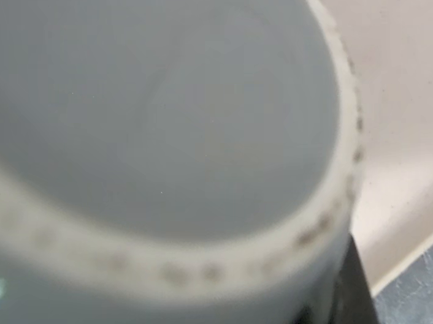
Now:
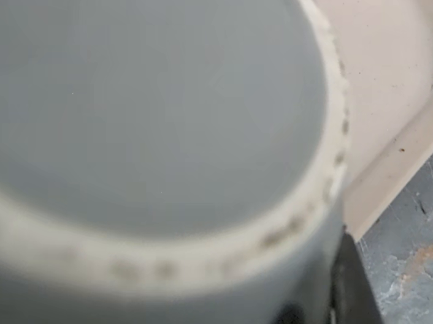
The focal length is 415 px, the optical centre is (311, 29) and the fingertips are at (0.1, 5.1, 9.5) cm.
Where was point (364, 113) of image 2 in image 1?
[432, 125]
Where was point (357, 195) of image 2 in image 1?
[421, 210]
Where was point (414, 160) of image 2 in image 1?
out of view
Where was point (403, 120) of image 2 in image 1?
out of view
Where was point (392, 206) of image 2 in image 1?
out of view
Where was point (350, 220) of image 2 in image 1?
[410, 235]
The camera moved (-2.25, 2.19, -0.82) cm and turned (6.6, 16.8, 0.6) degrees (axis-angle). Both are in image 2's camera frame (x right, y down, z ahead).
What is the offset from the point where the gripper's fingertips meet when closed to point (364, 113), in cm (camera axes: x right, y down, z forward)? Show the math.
In image 1: (432, 125)
Lens distortion: small
Without the rotation = (432, 125) rotated by (-6.6, -16.8, -0.6) degrees = (310, 171)
Disparity in y = 171 - 113 = 58 px
Pixels from centre = 171 - 29 = 142 px
Depth = (focal length × move down - pixels from centre × move ahead) / disparity = (415 × 2.19 - 142 × (-0.82)) / 58 = (908.85 - (-116.44)) / 58 = 1025.29 / 58 = 17.7 cm
Right of the camera ≈ 2.2 cm
Down from the camera ≈ 3.3 cm
From the fingertips = (right, down, depth) - fingertips = (2.2, 3.3, 17.7) - (0.1, 5.1, 9.5) = (2.1, -1.8, 8.2) cm
If I closed now, would that point be between the fingertips? no
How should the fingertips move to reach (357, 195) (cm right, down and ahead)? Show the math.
In image 1: (421, 210)
Lens distortion: small
Without the rotation = (421, 210) rotated by (-6.6, -16.8, -0.6) degrees = (302, 262)
Disparity in y = 262 - 195 = 67 px
Pixels from centre = 262 - 29 = 233 px
Depth = (focal length × move down - pixels from centre × move ahead) / disparity = (415 × 2.19 - 233 × (-0.82)) / 67 = (908.85 - (-191.06)) / 67 = 1099.91 / 67 = 16.4 cm
Right of the camera ≈ 1.8 cm
Down from the camera ≈ 6.1 cm
From the fingertips = (right, down, depth) - fingertips = (1.8, 6.1, 16.4) - (0.1, 5.1, 9.5) = (1.7, 1.0, 6.9) cm
If I closed now, would that point be between the fingertips? no
